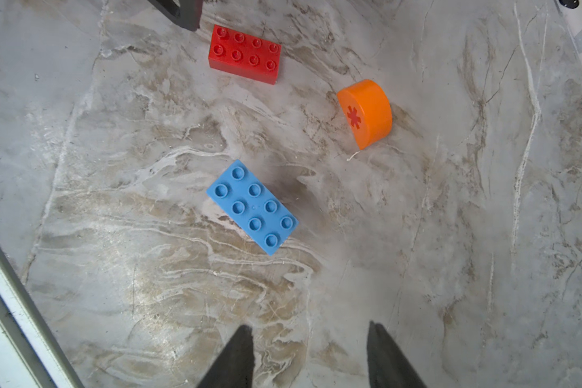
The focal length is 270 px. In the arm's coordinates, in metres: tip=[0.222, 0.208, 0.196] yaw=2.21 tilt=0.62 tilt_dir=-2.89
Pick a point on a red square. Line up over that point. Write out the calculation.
Red square: at (241, 54)
Spot straight below the gripper: (265, 257)
Gap right in the image: about -0.029 m
Gap up in the image: about 0.177 m
Image right, in the arm's axes = (cos(yaw), sin(yaw)) = (cos(2.21), sin(2.21)) = (-0.597, 0.803)
Image up, in the arm's axes = (-sin(yaw), cos(yaw)) = (-0.803, -0.597)
Move = gap right * image right + gap up * image up = -0.029 * (-0.597, 0.803) + 0.177 * (-0.803, -0.597) = (-0.125, -0.129) m
New position = tip + move = (0.222, 0.208) + (-0.125, -0.129) = (0.097, 0.079) m
Distance to move = sqrt((-0.125)^2 + (-0.129)^2) = 0.180 m
Lined up to begin with (within 0.02 m)? 0.180 >= 0.02, so no
